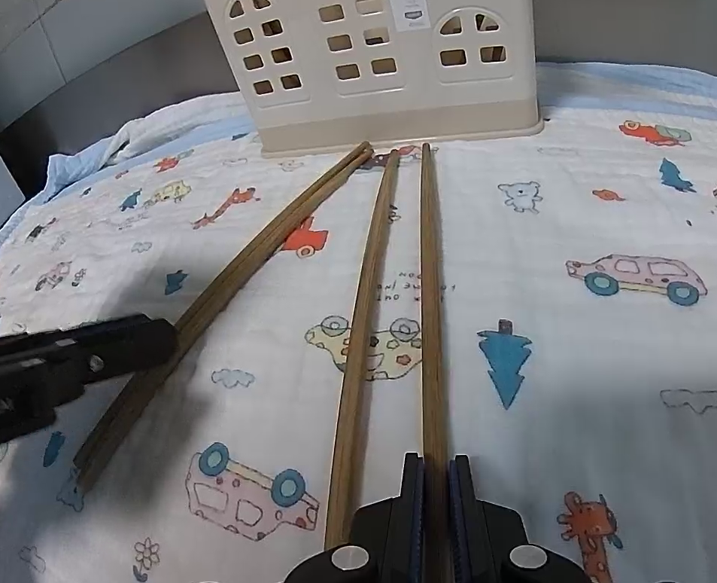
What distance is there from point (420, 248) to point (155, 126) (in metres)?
0.359

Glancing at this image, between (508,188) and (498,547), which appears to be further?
(508,188)

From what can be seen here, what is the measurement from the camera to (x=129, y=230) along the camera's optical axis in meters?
0.306

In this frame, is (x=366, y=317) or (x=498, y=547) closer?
(x=498, y=547)

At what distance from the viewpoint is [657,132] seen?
230mm

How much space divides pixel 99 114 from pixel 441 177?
17.25 inches

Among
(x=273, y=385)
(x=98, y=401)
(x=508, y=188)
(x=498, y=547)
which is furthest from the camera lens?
(x=508, y=188)

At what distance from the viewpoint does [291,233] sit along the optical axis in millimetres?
235

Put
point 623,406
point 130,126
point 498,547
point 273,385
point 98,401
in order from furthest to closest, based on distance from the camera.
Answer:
point 130,126
point 98,401
point 273,385
point 623,406
point 498,547

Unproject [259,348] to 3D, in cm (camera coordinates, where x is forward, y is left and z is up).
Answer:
(18.1, 4.0, -2.2)

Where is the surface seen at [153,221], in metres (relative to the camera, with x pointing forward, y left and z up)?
(0.300, 0.144, 0.051)

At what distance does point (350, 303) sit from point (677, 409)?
0.413 feet

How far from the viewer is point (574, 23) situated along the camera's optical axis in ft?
0.958

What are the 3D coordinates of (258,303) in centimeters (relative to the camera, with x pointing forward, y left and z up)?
(20.2, 4.4, -0.5)

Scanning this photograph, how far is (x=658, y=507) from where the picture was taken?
0.095 metres

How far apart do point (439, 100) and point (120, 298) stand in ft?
0.704

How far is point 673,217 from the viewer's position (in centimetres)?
17.3

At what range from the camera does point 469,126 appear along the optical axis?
0.853 feet

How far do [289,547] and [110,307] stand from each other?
0.185 m

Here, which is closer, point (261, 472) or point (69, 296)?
point (261, 472)

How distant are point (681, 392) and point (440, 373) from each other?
79mm

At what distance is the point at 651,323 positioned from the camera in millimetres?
138

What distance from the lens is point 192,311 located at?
0.206 meters
